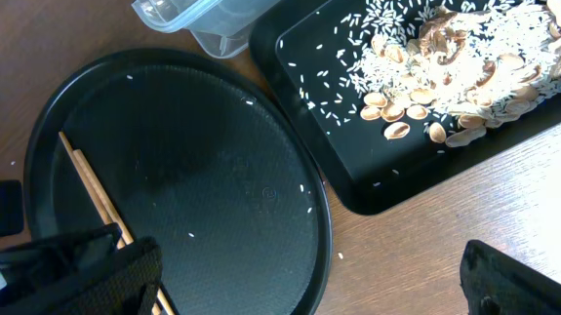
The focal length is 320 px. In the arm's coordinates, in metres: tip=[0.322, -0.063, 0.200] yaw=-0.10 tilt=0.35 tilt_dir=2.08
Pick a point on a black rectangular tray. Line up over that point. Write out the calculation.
Black rectangular tray: at (361, 159)
Going straight down, the gripper lands at: (356, 146)
Gap right in the picture ≈ 0.004 m
Gap up in the picture ≈ -0.013 m
Picture right, in the arm's axes = (cos(yaw), sin(yaw)) = (cos(-0.10), sin(-0.10)) = (0.995, -0.100)
Picture up, in the arm's axes = (-sin(yaw), cos(yaw)) = (0.100, 0.995)
Move = gap right × picture right + gap up × picture up = 0.004 × (0.995, -0.100) + (-0.013) × (0.100, 0.995) = (0.003, -0.013) m
Target = tip + move = (0.322, -0.063) + (0.003, -0.013) = (0.325, -0.076) m
Length of the move = √(0.003² + (-0.013)²) = 0.013 m
Lined up before the move (within 0.02 m)? 0.013 < 0.02, so yes
